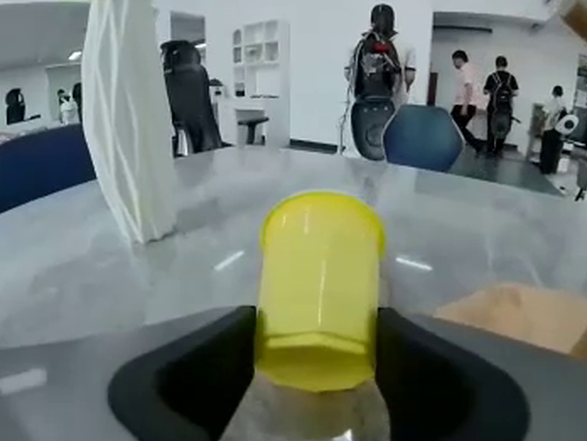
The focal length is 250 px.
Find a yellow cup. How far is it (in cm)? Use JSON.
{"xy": [323, 242], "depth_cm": 10.6}
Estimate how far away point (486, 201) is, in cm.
31.3
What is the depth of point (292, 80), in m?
3.68
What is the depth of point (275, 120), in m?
3.73
